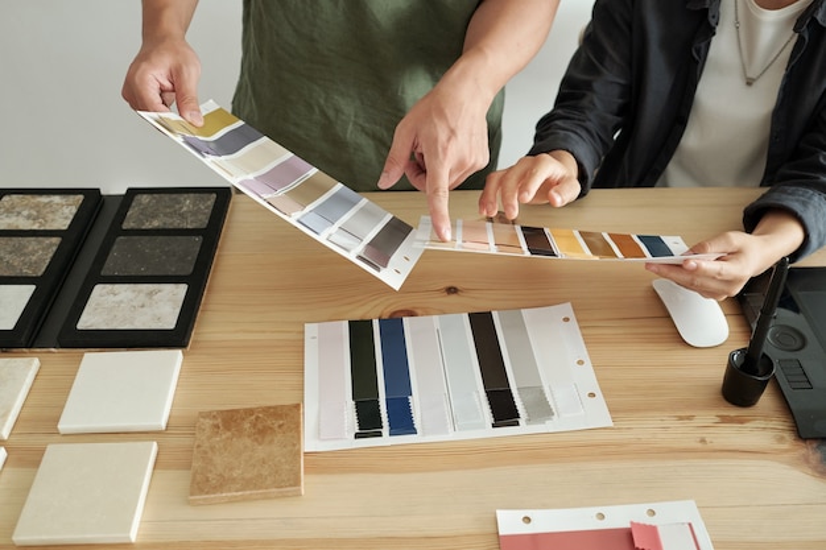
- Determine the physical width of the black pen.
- Approximately 15 millimetres.
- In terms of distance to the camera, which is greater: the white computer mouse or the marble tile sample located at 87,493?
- The white computer mouse sits farther back.
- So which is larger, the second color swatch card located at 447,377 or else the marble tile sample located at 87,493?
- The second color swatch card is the bigger object.
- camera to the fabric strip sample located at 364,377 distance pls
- The depth is 1143 millimetres.
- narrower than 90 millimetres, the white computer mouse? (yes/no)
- Yes.
